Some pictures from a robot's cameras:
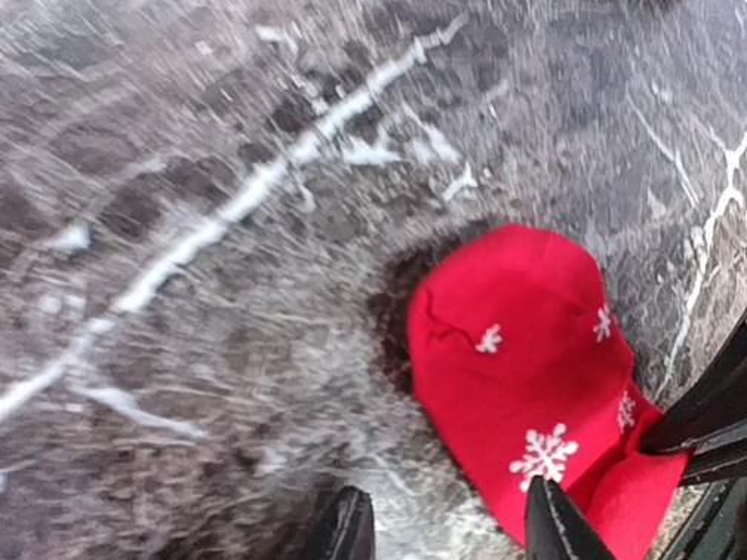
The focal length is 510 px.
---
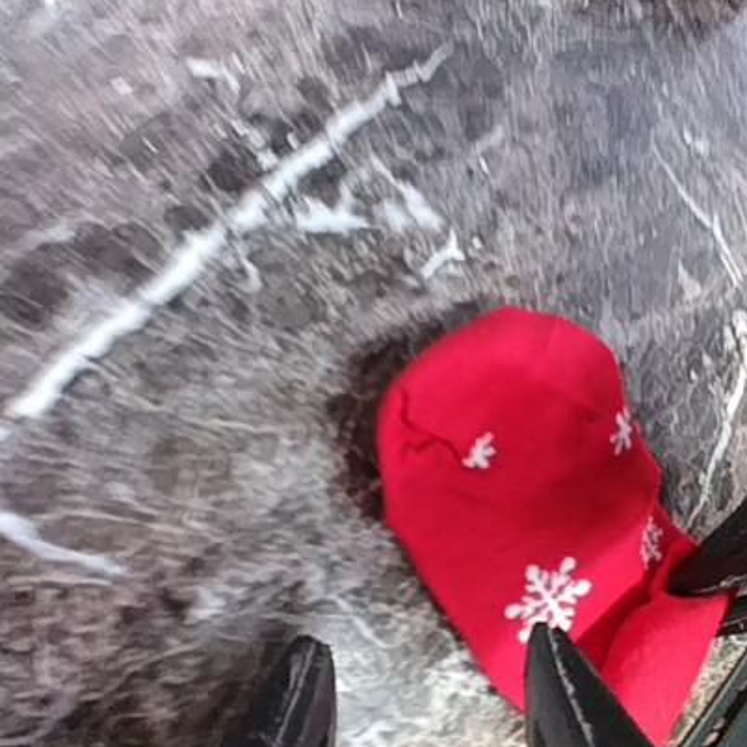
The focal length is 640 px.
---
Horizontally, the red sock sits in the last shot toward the right.
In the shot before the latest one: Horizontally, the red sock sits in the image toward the right.
